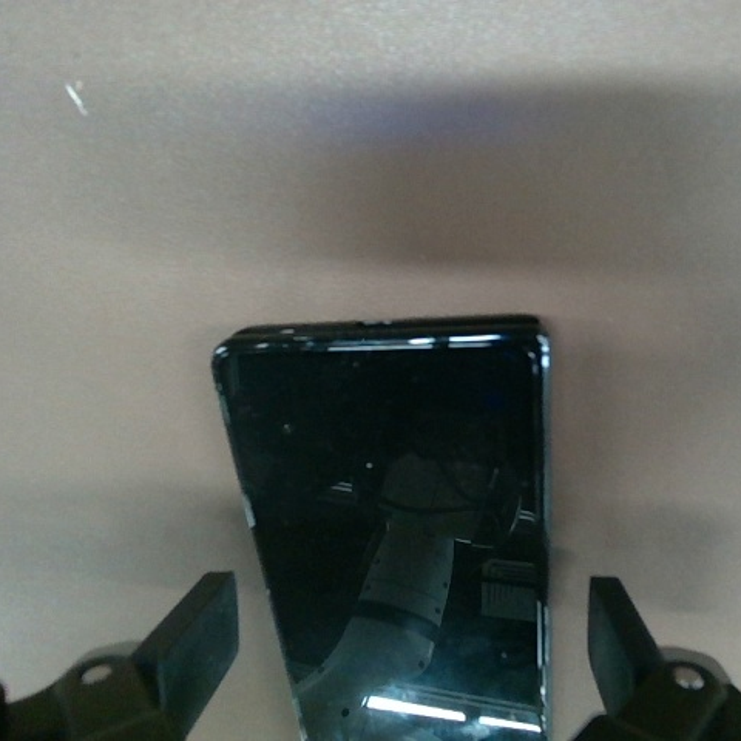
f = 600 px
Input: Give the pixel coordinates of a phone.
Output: (400, 525)
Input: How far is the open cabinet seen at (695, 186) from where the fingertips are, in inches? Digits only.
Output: No open cabinet in this image
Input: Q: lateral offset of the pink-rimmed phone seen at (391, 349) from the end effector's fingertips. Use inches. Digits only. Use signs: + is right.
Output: Not visible
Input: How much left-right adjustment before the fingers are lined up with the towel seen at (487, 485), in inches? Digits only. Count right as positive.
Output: Towel not found
